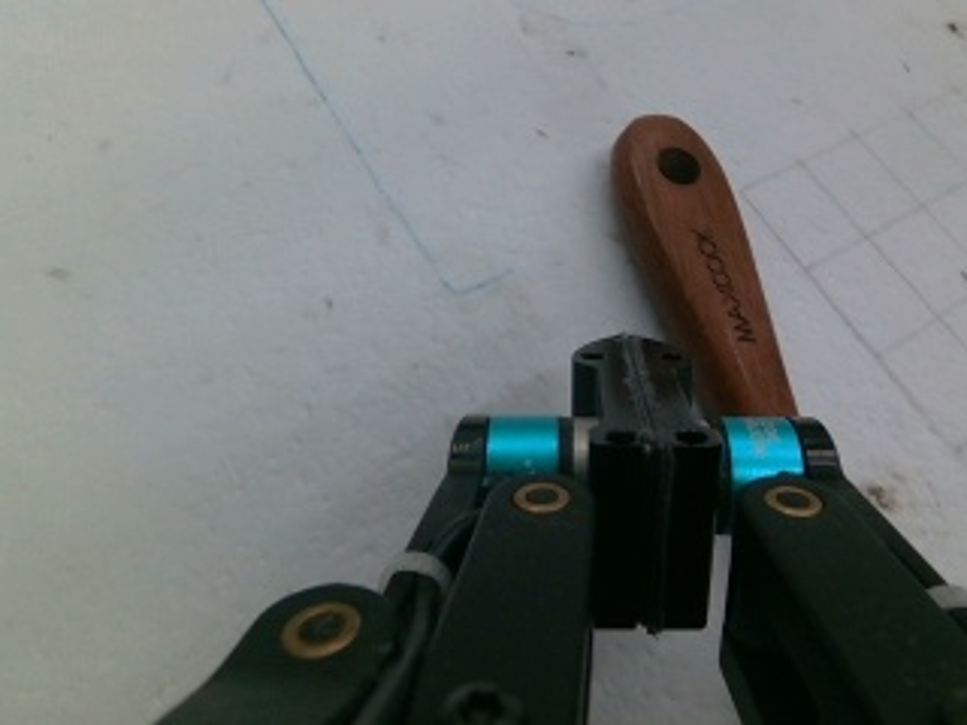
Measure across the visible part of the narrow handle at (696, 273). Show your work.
Physical size ≈ 2.1 cm
Opposite edges: (652, 288), (750, 256)
Size in the image = √((750 − 652)² + (288 − 256)²) = 103 px
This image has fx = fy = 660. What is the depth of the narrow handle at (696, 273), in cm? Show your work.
Distance from the camera = focal length × physical size ÷ size in the image = 660 × 2.1 ÷ 103 = 13.5 cm
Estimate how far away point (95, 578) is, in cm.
10.3
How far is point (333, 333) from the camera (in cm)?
12.5
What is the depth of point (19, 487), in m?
0.107
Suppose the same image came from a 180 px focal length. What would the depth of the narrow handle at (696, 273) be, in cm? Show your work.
Distance from the camera = focal length × physical size ÷ size in the image = 180 × 2.1 ÷ 103 = 3.7 cm
